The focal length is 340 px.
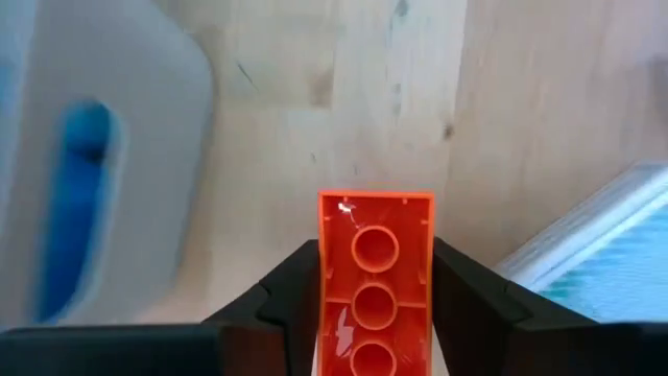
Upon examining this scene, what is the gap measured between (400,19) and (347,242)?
0.085m

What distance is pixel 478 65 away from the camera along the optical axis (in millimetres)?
120

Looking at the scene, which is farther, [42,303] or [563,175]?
[563,175]

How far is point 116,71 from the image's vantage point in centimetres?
8.5

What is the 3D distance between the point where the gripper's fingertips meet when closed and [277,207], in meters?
0.044

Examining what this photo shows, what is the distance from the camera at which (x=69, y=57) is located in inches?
2.77

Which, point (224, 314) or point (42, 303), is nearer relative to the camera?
point (224, 314)

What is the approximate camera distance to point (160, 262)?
0.444ft

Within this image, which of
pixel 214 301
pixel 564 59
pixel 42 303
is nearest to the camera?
pixel 42 303

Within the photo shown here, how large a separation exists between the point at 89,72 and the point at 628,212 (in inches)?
5.87

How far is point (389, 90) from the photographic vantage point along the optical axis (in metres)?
0.125

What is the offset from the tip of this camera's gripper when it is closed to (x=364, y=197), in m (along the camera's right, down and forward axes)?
(-0.003, -0.017, -0.020)

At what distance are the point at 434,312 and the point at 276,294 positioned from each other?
4.5 centimetres

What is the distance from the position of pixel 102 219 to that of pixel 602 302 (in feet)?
0.493

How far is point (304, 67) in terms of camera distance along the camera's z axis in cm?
12.9

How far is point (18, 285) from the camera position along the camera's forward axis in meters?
0.074

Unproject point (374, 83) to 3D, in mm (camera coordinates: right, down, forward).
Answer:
(14, -40, 126)

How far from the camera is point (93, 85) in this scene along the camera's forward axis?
79 mm

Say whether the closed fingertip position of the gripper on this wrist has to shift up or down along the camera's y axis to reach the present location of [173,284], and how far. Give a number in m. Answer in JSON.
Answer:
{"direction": "down", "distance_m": 0.021}

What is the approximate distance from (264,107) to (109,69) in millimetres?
57

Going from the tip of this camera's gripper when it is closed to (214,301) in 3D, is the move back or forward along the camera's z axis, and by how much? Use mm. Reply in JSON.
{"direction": "forward", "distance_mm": 33}

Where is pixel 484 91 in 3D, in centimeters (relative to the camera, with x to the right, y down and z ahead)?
(5.3, -3.6, 12.0)

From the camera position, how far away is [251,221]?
13.7cm

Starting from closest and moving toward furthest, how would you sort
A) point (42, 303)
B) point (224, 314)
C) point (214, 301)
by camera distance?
point (224, 314)
point (42, 303)
point (214, 301)

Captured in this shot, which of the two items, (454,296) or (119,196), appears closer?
(454,296)

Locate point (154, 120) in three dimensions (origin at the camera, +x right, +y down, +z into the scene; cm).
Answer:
(-5.7, -2.2, 10.6)

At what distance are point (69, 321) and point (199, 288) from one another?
0.052 m
